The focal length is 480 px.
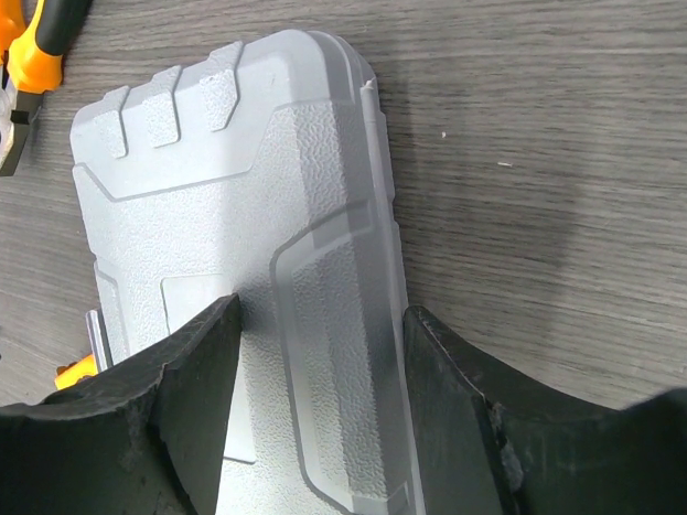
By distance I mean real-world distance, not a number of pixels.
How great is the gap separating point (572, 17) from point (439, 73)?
0.130 ft

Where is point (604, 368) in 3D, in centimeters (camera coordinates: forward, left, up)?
(14.6, -7.9, -3.4)

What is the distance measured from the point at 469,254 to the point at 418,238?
18 mm

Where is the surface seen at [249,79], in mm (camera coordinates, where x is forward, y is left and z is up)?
(131, 26, 49)

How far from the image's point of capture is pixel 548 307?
150 millimetres

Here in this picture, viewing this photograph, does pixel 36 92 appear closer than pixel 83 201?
No

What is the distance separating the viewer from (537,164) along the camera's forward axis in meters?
0.14

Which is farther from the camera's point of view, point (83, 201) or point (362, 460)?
point (83, 201)

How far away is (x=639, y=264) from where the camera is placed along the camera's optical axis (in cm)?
13.7

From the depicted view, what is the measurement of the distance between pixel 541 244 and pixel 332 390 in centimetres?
7.8

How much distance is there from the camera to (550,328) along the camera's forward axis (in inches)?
5.95

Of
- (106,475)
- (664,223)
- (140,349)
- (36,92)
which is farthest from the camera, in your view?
(36,92)

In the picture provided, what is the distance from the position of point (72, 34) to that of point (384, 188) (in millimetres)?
192

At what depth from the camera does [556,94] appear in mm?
140

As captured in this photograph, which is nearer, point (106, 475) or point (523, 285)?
point (106, 475)

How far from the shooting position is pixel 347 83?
5.11 inches

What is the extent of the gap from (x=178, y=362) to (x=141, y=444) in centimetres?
2.4

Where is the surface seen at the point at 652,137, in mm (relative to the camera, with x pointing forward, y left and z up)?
(131, -84, 33)

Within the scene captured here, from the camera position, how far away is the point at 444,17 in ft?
0.49

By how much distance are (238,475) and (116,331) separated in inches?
2.84

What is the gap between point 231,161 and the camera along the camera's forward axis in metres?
0.14

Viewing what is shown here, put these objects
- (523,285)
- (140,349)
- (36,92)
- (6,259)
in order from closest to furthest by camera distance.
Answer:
(523,285) < (140,349) < (36,92) < (6,259)

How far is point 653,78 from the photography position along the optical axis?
0.421 feet
